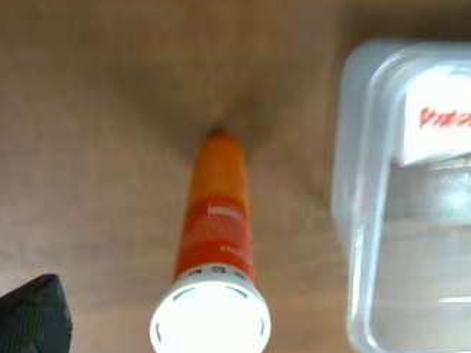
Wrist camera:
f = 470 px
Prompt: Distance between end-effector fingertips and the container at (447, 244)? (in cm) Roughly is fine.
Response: 24 centimeters

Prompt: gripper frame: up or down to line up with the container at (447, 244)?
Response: down

